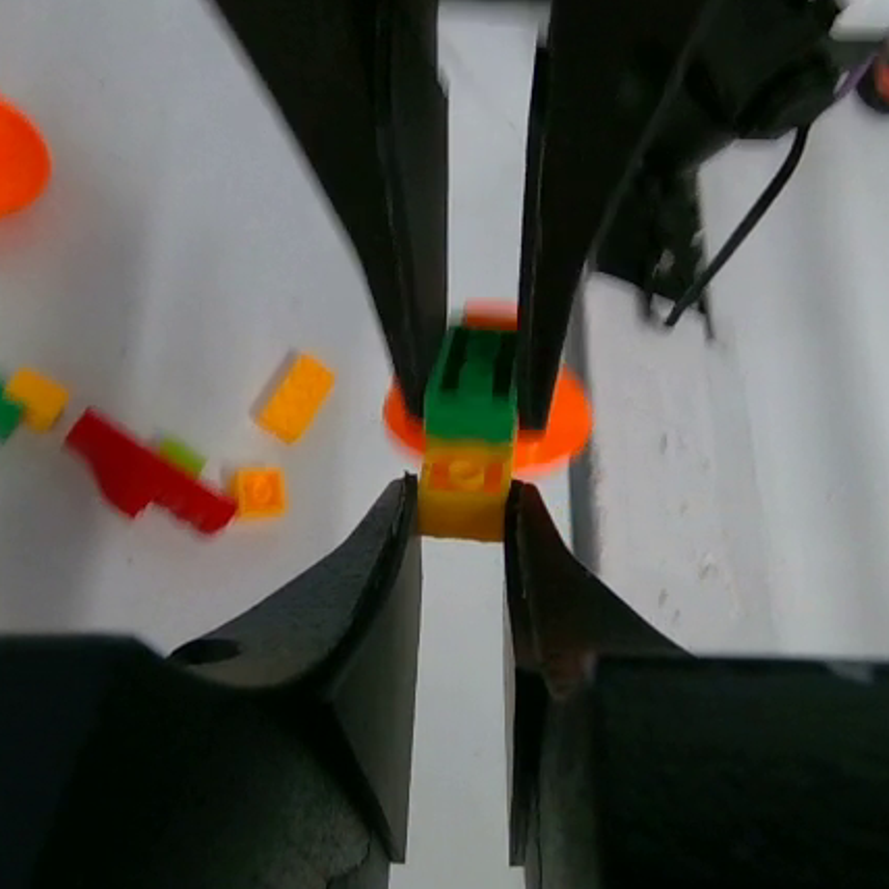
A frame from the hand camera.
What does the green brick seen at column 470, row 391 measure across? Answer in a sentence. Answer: It measures about 0.014 metres.
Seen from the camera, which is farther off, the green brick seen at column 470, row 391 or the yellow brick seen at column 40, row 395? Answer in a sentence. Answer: The yellow brick lies farther out.
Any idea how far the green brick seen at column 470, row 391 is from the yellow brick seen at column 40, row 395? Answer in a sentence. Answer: It comes to 0.163 metres.
